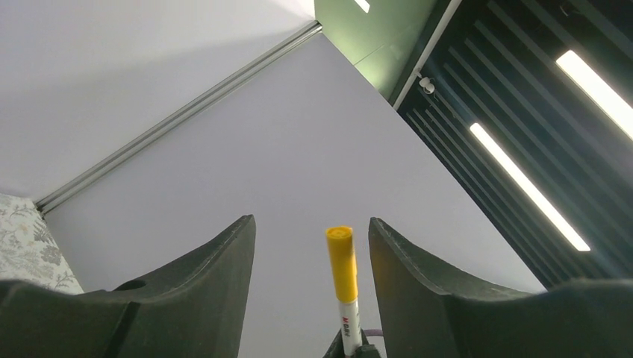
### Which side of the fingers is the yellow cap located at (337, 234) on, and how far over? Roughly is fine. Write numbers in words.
Eleven millimetres to the right

